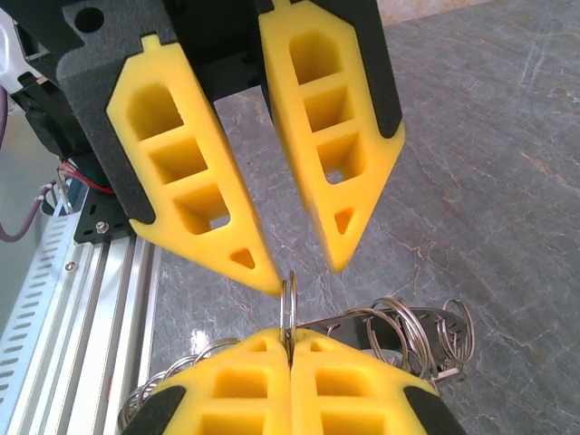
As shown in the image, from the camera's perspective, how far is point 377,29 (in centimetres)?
8.1

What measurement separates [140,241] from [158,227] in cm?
32.4

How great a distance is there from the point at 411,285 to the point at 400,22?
50.6 centimetres

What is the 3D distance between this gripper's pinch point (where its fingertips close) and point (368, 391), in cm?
2.8

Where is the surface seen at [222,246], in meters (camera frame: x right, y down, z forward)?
(-0.017, 0.007, 0.084)

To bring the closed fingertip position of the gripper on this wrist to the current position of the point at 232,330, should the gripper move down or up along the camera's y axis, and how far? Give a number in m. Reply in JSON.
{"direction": "down", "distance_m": 0.061}

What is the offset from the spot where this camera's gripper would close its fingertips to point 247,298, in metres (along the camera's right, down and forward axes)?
(-0.041, 0.039, 0.218)

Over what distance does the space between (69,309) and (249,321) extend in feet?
0.596

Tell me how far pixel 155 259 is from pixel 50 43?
29.7cm

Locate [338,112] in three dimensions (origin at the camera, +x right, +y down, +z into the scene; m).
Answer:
(0.012, -0.026, 0.091)

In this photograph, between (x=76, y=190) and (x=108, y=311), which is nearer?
(x=108, y=311)

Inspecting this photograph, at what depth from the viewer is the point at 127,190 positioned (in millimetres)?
80

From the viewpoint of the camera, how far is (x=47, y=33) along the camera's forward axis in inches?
3.30

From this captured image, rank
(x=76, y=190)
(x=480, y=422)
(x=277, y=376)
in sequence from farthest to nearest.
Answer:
(x=76, y=190)
(x=480, y=422)
(x=277, y=376)

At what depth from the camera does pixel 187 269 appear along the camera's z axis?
0.342 metres

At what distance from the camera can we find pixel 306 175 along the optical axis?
8.4cm

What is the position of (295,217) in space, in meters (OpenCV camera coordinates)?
(0.002, 0.003, 0.361)

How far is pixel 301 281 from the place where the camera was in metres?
0.313

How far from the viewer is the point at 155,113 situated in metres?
0.084

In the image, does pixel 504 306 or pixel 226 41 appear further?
pixel 504 306

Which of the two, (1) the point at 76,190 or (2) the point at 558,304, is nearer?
(2) the point at 558,304

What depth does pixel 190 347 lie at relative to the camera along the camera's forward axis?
0.291 meters

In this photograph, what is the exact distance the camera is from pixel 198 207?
9.1cm

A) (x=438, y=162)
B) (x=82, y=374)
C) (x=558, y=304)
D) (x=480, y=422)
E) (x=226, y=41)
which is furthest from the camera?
(x=438, y=162)

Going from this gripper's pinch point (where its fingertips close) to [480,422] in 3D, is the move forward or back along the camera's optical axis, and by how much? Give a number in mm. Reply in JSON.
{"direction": "forward", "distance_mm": 133}

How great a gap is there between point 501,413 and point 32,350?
1.243 ft

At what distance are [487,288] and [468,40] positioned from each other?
42.1 centimetres
